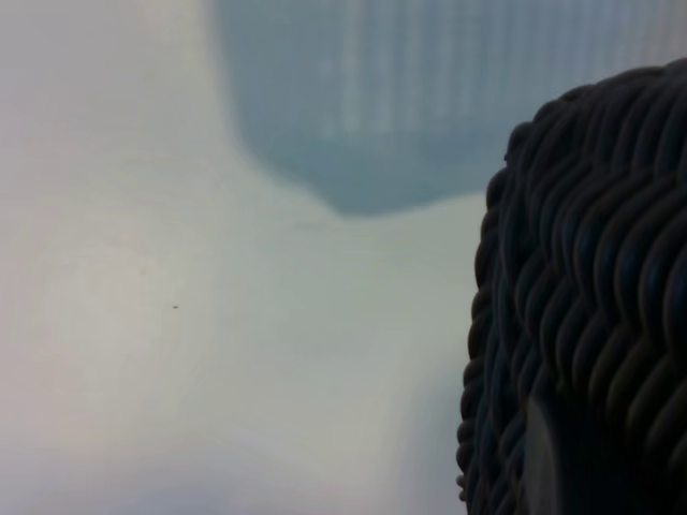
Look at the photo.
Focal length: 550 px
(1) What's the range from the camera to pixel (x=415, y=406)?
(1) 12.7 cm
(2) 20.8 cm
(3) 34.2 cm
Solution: 3
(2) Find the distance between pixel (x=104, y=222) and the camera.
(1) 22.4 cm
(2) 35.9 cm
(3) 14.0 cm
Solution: 1
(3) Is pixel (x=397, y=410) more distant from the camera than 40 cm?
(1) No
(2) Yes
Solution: 1
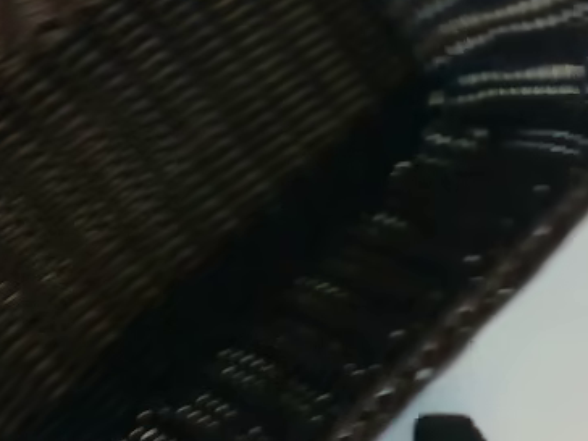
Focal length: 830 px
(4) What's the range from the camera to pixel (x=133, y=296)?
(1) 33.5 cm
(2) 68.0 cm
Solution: 1
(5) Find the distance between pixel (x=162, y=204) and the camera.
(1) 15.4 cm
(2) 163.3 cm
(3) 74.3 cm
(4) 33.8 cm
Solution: 4
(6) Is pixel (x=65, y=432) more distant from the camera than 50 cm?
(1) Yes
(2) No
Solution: 2
